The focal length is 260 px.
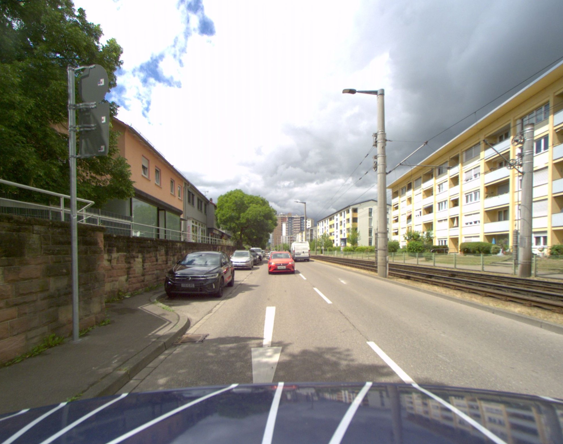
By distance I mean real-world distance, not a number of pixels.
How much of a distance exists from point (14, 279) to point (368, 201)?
7487cm

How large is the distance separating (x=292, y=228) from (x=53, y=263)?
73049 mm

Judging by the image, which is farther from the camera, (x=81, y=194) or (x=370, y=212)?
(x=370, y=212)

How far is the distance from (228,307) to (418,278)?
40.3ft

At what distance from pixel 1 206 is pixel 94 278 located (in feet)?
17.8

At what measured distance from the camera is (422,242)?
114ft

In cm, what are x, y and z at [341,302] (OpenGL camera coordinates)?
(189, -253, -790)

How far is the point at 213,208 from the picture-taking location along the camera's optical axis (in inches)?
1377

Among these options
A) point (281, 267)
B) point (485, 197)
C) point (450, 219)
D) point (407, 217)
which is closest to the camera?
point (281, 267)

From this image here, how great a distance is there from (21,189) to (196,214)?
21206 millimetres

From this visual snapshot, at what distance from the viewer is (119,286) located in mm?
7319

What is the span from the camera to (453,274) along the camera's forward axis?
54.9 ft

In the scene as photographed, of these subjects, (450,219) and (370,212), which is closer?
(450,219)

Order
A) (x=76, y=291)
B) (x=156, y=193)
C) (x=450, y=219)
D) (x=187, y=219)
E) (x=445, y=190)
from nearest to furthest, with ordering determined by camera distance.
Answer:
(x=76, y=291) → (x=156, y=193) → (x=187, y=219) → (x=450, y=219) → (x=445, y=190)

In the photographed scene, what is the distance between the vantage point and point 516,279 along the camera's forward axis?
43.7 feet

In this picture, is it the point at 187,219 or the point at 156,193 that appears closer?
the point at 156,193

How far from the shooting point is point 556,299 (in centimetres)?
767

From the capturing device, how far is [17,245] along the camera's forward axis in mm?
3321

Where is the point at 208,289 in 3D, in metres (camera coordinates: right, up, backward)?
(-2.26, -2.10, -7.92)

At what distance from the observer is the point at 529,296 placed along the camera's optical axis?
8.47 m

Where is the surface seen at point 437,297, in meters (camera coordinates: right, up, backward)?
(4.82, -2.34, -7.83)

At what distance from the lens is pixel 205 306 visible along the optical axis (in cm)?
769

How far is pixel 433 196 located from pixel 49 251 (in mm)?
44646
